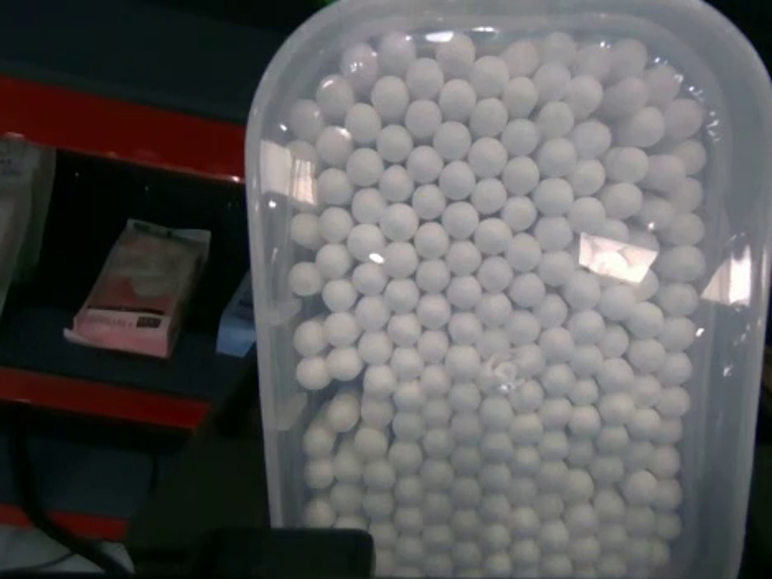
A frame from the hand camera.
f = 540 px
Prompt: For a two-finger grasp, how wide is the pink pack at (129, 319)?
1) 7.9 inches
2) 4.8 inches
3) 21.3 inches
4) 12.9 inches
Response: 2

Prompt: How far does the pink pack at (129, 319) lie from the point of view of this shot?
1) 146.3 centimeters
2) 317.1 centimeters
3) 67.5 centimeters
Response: 3

